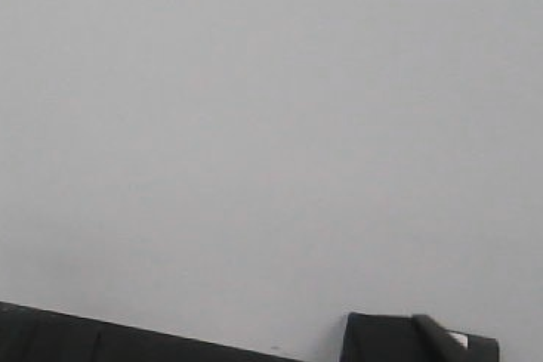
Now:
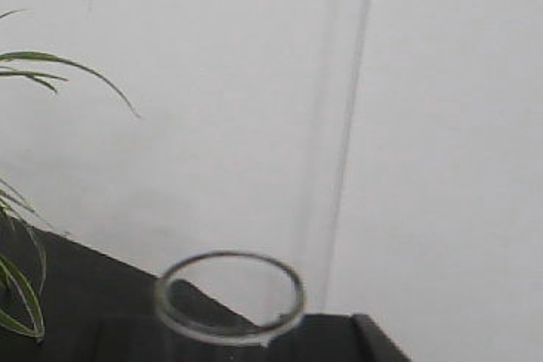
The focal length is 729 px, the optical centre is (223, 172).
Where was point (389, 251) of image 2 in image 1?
[33, 199]
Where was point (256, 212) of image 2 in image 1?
out of view
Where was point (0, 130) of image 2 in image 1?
out of view
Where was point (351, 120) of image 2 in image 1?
out of view
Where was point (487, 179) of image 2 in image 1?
[101, 124]
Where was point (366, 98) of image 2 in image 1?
out of view
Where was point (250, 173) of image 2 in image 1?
out of view
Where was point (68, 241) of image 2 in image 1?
out of view
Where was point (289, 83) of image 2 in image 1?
out of view
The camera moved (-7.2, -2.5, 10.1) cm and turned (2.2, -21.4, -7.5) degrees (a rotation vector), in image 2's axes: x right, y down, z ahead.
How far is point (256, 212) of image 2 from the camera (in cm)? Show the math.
Same point in image 1: out of view, so can't triangulate
Depth ≈ 83.0 cm
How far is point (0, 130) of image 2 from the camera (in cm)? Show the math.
Same point in image 1: out of view, so can't triangulate
Depth ≈ 108.7 cm
